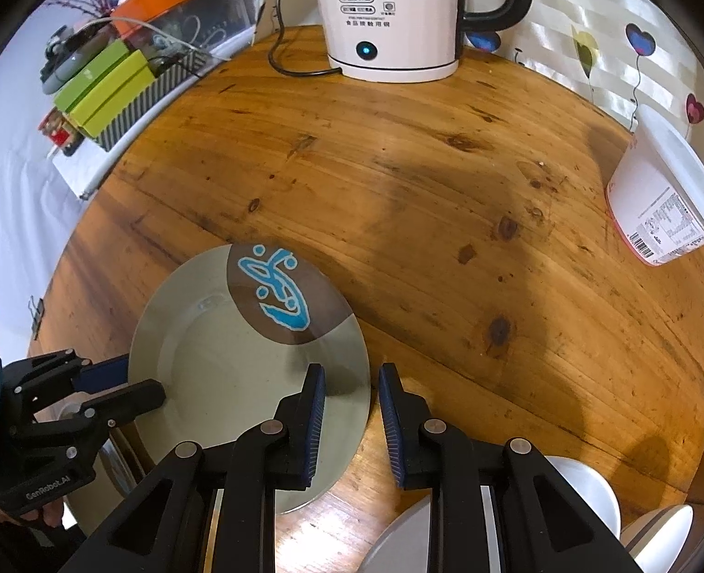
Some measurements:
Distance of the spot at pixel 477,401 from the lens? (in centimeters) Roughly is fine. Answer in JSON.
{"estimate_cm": 13}
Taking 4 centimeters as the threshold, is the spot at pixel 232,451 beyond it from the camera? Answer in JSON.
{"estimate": true}
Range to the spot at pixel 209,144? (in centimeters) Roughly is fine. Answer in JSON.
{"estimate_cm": 22}
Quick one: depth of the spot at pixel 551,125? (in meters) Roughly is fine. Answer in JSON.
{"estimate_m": 0.19}
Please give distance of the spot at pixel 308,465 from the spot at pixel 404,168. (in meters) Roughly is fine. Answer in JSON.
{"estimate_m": 0.18}
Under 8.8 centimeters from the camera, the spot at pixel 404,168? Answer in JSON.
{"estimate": false}
